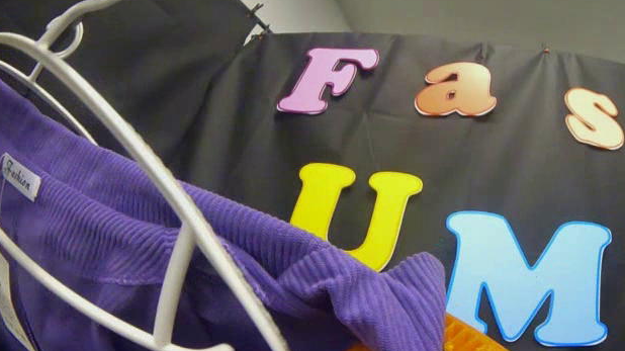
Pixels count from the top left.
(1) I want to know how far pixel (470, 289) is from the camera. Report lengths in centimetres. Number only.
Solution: 53.0
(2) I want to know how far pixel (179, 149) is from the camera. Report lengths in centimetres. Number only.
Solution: 106.8
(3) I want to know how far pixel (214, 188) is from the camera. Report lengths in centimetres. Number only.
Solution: 95.1
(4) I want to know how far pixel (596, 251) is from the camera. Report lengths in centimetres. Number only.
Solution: 43.9
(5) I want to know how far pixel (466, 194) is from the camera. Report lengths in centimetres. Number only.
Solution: 64.4
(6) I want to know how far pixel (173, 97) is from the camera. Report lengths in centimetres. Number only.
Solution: 107.6
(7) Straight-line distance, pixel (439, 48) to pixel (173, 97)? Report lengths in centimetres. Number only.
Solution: 94.5
